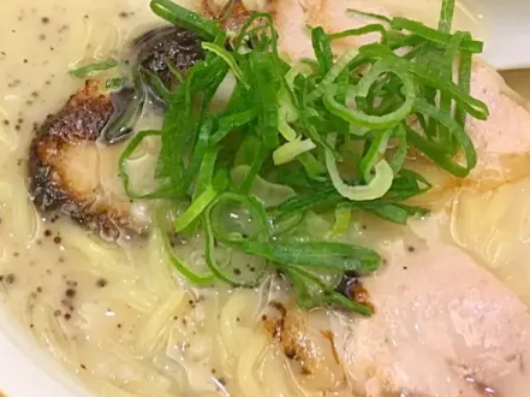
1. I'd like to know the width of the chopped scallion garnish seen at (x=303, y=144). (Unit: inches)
Around 3.1in.
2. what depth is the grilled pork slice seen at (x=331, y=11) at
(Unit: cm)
Around 29.6cm.
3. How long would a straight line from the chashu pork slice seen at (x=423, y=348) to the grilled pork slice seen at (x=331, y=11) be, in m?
Around 0.082m.
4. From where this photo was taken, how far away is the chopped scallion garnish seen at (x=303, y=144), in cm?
Around 25.8cm.
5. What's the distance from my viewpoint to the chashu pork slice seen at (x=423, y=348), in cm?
Around 26.6cm.
